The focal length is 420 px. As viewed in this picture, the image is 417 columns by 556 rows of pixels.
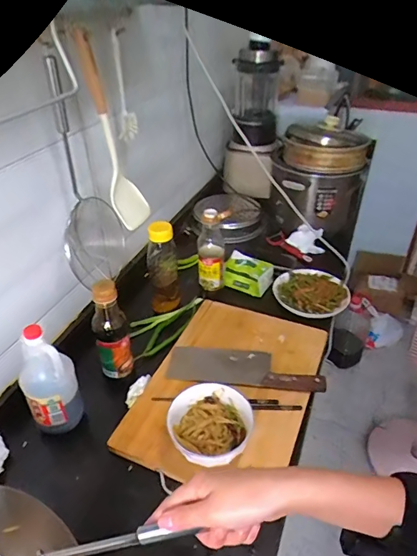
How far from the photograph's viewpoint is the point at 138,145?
1.233 m

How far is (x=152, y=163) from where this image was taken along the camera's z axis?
125.1 centimetres

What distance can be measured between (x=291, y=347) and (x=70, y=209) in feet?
1.736

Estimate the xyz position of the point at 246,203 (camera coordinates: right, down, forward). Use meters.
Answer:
(0.117, -0.228, 1.277)

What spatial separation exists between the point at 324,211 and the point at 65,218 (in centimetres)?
68.5

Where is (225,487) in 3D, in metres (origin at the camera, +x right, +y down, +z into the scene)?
(0.015, 0.185, 0.369)

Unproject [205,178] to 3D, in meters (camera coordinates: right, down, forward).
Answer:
(-0.010, -0.300, 1.256)

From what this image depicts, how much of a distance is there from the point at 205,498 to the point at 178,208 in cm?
104.8

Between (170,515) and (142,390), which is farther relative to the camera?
(142,390)

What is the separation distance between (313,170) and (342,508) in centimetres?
83.5

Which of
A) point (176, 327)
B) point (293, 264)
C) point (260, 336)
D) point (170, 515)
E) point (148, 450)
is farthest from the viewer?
point (293, 264)

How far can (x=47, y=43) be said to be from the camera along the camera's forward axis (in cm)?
62.9

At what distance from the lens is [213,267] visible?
3.185ft

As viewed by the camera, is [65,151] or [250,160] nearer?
[65,151]

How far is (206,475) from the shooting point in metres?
0.388

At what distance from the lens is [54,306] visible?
2.880 feet

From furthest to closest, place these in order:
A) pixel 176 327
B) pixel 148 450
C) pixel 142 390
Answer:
1. pixel 176 327
2. pixel 142 390
3. pixel 148 450

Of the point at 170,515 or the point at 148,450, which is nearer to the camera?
the point at 170,515

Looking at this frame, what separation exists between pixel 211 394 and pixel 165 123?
2.607 feet

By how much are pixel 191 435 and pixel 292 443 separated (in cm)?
19.2

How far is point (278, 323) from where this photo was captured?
92.7cm

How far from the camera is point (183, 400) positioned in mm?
724

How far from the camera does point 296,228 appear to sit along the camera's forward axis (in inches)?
44.91
